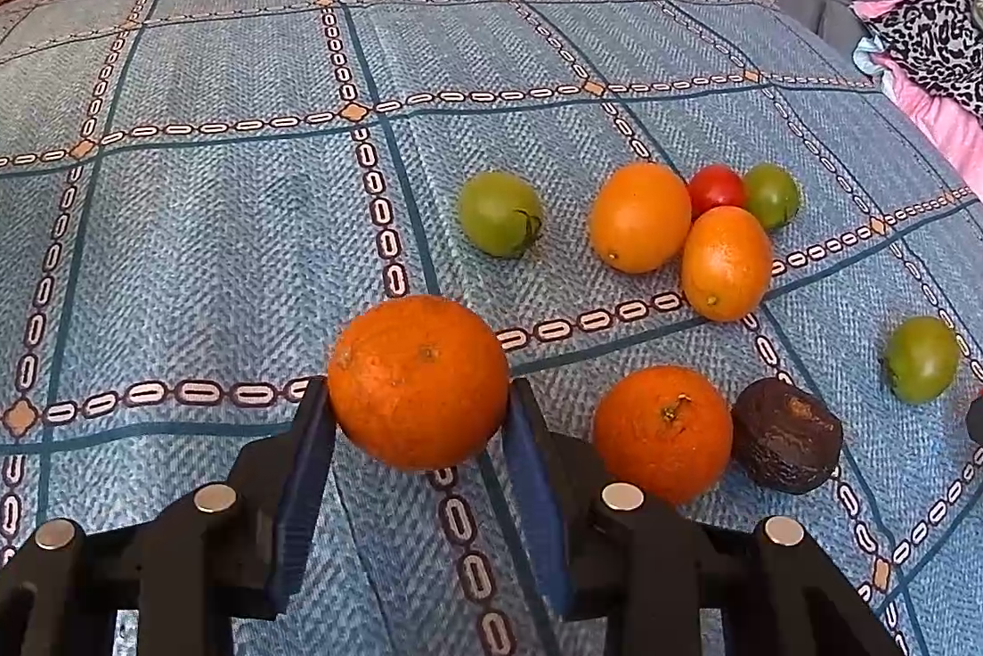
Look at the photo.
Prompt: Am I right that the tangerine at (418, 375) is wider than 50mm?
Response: nope

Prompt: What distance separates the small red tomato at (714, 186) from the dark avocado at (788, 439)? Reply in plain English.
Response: Between the small red tomato at (714, 186) and the dark avocado at (788, 439), the distance is 111mm.

